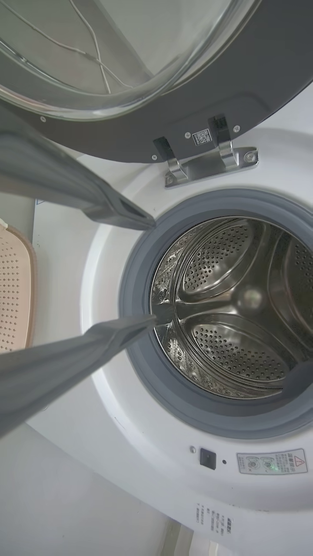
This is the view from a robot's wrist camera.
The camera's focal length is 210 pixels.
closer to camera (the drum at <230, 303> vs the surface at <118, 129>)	surface at <118, 129>
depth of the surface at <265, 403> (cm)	28.5
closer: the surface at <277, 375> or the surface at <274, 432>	surface at <274, 432>
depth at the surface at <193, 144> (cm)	27.2
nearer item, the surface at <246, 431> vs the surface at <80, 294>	surface at <246, 431>
